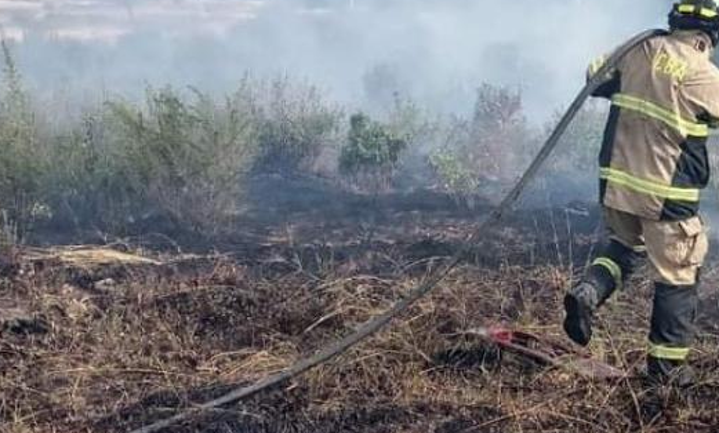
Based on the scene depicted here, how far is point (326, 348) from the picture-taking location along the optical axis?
532 cm

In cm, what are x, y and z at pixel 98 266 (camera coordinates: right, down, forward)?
(-170, 32, 724)

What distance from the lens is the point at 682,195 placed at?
16.2 ft

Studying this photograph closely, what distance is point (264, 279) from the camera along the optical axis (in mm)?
6962

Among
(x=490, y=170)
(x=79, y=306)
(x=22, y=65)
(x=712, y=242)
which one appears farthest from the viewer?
(x=22, y=65)

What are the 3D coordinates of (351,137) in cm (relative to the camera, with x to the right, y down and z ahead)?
(-8, -84, 1137)

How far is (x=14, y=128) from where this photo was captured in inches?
326

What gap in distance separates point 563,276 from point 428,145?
616 centimetres

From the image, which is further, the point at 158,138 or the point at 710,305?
the point at 158,138

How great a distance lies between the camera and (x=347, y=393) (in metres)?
5.08

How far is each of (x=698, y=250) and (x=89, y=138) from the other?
5.67m

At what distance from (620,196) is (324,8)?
100 ft

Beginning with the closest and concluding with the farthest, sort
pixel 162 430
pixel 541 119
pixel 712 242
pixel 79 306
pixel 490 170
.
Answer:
1. pixel 162 430
2. pixel 79 306
3. pixel 712 242
4. pixel 490 170
5. pixel 541 119

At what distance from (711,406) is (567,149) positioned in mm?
6672

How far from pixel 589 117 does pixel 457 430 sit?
7.67 m

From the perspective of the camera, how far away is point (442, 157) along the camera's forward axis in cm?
1036

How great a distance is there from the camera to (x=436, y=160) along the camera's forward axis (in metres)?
10.5

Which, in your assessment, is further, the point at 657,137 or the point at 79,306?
the point at 79,306

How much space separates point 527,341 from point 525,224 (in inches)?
129

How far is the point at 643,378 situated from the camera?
5114mm

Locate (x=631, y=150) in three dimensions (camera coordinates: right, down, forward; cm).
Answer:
(132, -32, 509)

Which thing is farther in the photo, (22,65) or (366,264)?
(22,65)

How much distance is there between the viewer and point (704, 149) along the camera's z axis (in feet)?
16.6
